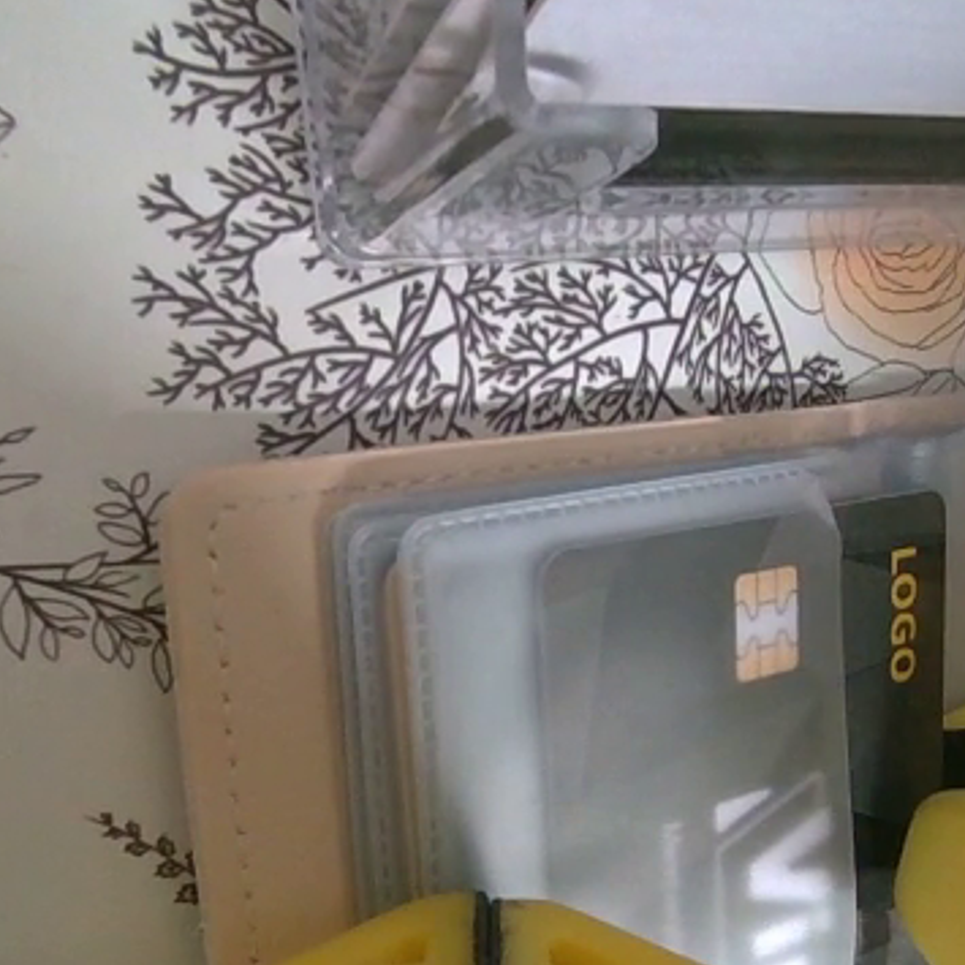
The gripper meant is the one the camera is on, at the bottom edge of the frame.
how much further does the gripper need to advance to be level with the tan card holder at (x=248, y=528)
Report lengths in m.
roughly 0.011 meters
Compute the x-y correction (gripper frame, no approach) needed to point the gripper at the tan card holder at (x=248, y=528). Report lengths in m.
left: 0.020 meters; up: 0.036 meters
